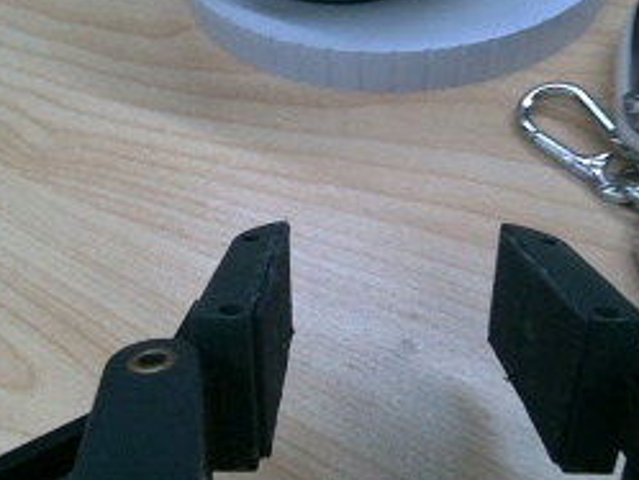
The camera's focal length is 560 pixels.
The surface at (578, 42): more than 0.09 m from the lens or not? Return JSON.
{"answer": true}
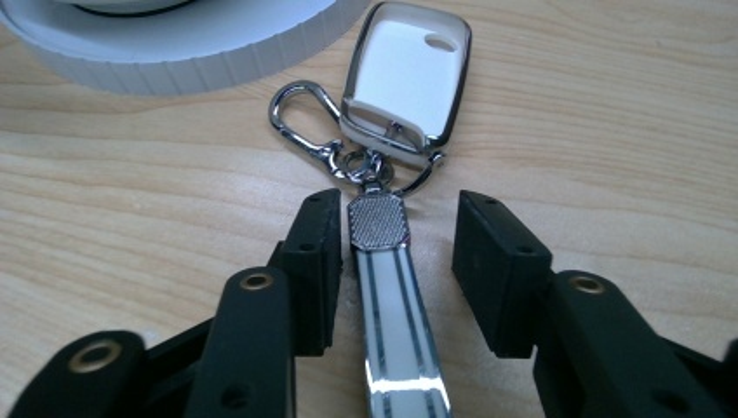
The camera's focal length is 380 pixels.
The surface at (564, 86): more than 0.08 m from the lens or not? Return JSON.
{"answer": true}
